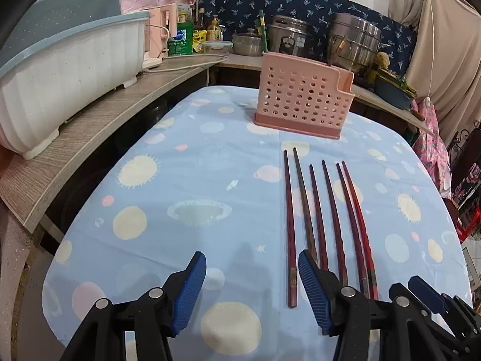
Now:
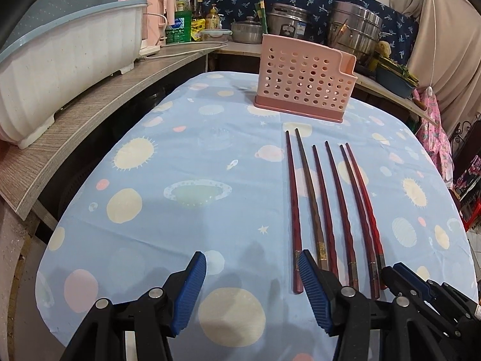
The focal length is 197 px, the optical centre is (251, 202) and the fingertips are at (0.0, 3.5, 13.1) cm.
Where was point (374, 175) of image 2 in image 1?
[369, 192]
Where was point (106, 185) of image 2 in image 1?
[111, 201]
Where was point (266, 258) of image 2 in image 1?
[263, 275]
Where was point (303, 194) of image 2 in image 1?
[299, 214]
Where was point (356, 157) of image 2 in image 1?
[352, 175]
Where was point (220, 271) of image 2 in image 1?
[220, 287]
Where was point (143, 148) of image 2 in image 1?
[147, 166]
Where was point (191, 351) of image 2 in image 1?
[191, 358]
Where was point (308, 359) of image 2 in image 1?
out of view
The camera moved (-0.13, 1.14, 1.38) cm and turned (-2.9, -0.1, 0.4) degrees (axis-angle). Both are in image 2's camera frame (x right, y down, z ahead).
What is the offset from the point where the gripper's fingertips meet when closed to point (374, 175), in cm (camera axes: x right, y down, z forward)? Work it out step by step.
Match in image 1: (369, 192)
Lens distortion: too large to triangulate
Estimated depth ~ 26.2 cm
Right of the camera ~ 19.2 cm
Down from the camera ~ -4.1 cm
From the fingertips = (right, down, depth) - fingertips = (19.2, -4.1, 26.2) - (0.0, 3.5, 13.1) = (19.2, -7.6, 13.1) cm
Between the fingers? no
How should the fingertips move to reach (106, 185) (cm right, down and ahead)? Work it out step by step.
Match in image 1: (111, 201)
Lens distortion: too large to triangulate
Estimated depth ~ 20.1 cm
Right of the camera ~ -18.4 cm
Down from the camera ~ -2.1 cm
From the fingertips = (right, down, depth) - fingertips = (-18.4, -2.1, 20.1) - (0.0, 3.5, 13.1) = (-18.4, -5.6, 7.0) cm
Between the fingers? no
